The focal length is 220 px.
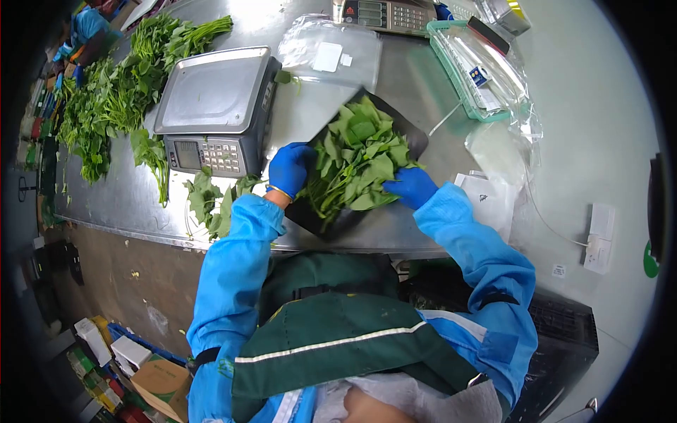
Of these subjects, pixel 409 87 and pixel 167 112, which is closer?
pixel 167 112

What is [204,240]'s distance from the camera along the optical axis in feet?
1.77

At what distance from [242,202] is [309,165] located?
198 mm

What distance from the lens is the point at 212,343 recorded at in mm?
207

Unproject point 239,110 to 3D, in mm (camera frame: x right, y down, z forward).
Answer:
(-219, -222, 419)

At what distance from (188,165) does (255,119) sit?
0.829ft

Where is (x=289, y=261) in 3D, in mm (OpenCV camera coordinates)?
(-97, 110, 432)

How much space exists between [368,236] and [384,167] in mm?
213

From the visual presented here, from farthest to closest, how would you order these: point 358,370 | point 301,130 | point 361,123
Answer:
point 301,130, point 361,123, point 358,370

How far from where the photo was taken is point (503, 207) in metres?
0.51

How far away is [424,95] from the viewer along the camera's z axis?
584 millimetres

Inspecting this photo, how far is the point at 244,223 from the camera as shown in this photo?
0.36 metres

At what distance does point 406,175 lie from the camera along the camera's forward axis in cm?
41.2

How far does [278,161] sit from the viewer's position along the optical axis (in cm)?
38.9

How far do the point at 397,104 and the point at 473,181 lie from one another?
31.1 centimetres

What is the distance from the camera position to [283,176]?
0.38 metres

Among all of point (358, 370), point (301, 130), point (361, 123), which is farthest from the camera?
point (301, 130)

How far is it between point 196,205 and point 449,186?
2.044ft

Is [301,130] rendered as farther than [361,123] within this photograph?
Yes

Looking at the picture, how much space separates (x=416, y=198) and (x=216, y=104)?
1.638ft

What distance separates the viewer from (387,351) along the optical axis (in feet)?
0.57

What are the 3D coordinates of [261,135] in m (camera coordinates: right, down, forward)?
(-0.182, -0.181, 0.489)
